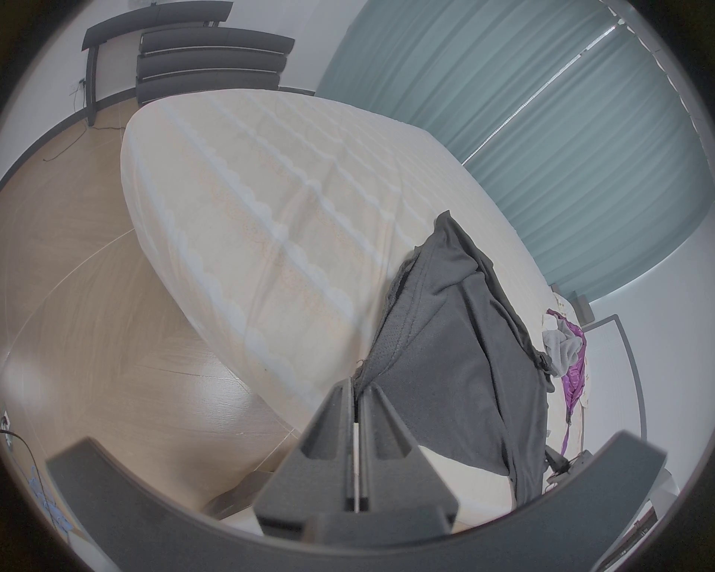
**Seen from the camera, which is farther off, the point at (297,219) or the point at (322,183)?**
The point at (322,183)

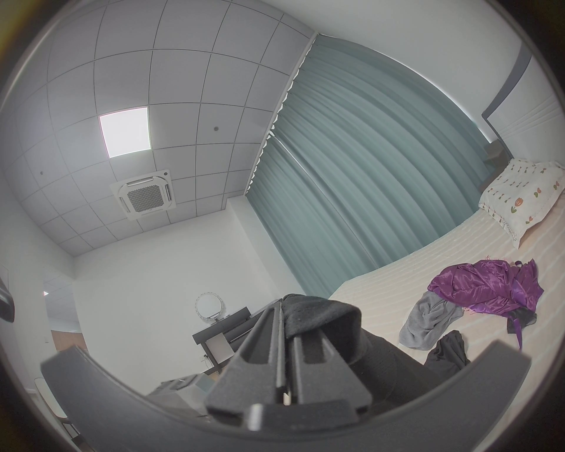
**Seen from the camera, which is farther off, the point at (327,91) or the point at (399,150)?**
The point at (327,91)

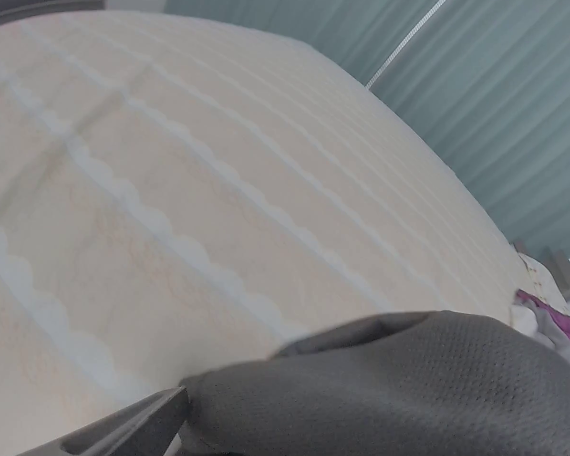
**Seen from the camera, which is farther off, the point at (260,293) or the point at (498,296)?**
The point at (498,296)

